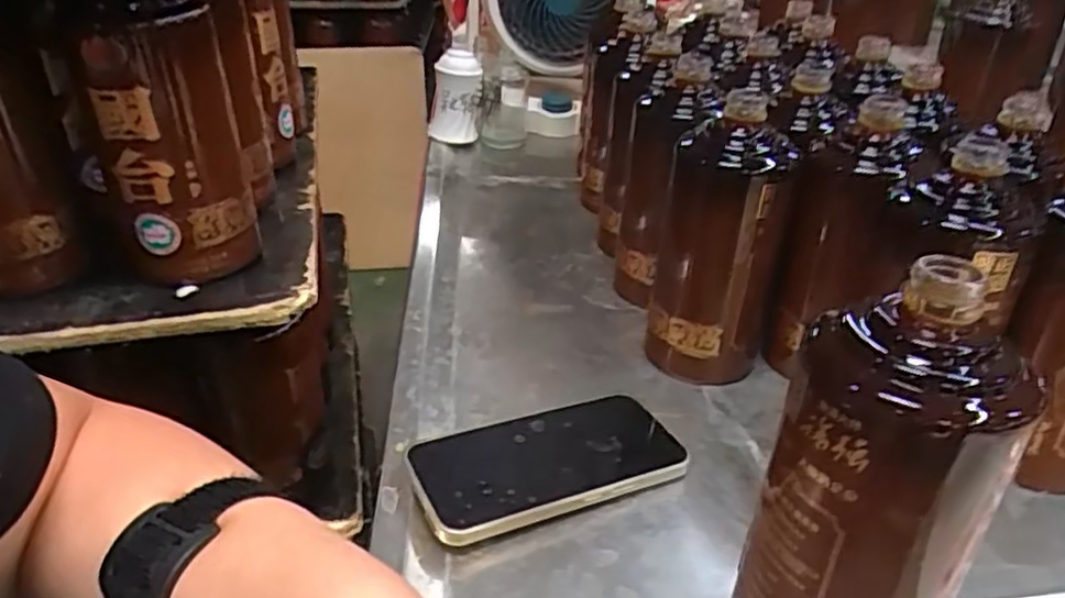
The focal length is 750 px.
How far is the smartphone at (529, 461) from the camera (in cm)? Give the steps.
Edges: (418, 502), (663, 425)
Actual size across the view ~ 14.9 cm
Size in the image = sqrt((663 - 418)**2 + (502 - 425)**2) = 257 px
Distance = focal length * actual size / size in the image = 750 * 14.9 / 257 = 43.5 cm
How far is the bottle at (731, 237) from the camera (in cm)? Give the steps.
Edges: (752, 89), (690, 383)
Actual size across the view ~ 20.7 cm
Size in the image = sqrt((752 - 690)**2 + (383 - 89)**2) = 300 px
Distance = focal length * actual size / size in the image = 750 * 20.7 / 300 = 51.8 cm
